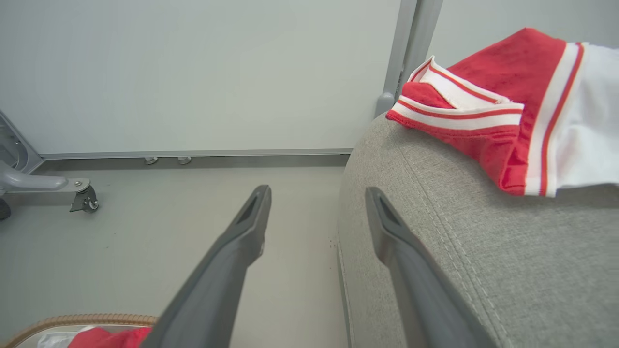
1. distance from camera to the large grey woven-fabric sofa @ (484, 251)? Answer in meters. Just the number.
0.144
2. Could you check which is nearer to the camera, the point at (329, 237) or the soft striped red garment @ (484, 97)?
soft striped red garment @ (484, 97)
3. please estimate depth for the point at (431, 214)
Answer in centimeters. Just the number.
17.8
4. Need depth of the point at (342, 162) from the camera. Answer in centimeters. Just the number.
76.2
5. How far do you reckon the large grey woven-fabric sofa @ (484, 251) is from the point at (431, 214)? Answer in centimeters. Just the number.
4.2
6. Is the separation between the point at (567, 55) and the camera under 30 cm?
Yes
